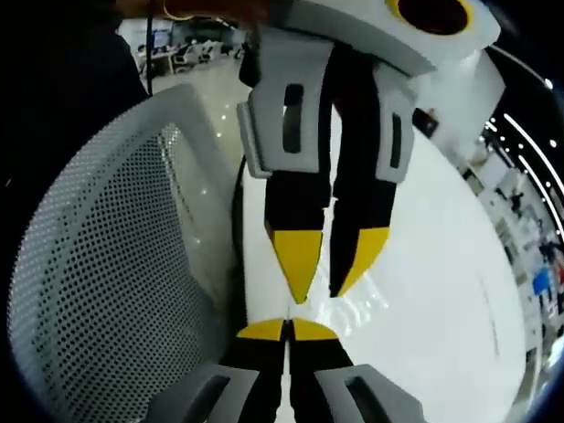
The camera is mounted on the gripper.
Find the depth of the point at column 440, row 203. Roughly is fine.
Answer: About 43 cm.
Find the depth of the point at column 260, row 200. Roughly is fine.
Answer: About 27 cm.
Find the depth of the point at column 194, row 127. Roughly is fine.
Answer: About 20 cm.
